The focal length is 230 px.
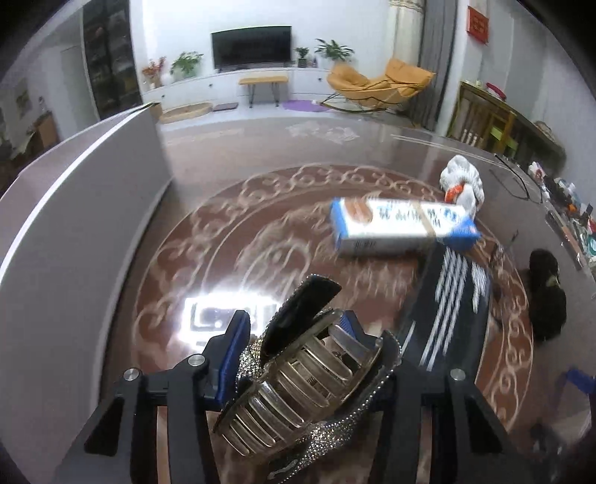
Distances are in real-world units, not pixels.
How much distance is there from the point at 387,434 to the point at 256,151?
12.17 inches

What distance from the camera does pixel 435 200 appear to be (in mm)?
225

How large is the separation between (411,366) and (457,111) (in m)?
2.58

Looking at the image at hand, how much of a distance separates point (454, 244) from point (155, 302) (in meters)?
0.25

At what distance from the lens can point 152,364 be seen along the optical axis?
0.12 m

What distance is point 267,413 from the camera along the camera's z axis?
0.07 metres

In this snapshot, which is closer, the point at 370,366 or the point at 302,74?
the point at 370,366

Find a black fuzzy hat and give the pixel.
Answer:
[545, 295]

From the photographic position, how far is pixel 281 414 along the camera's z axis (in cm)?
7.1

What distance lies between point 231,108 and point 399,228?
2.52 meters

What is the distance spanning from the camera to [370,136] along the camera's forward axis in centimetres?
32.6

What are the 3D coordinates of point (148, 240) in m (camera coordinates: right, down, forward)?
(-0.131, -0.016, 0.180)

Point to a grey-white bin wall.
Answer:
(81,223)

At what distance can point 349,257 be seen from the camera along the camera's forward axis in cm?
17.1

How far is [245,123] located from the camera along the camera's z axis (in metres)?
0.35

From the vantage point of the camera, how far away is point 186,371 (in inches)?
2.76

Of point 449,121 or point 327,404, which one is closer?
point 327,404

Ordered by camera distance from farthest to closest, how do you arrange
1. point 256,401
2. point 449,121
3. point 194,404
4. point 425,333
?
point 449,121
point 425,333
point 256,401
point 194,404

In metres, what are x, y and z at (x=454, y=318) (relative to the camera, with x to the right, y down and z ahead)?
(0.092, 0.033, 0.102)
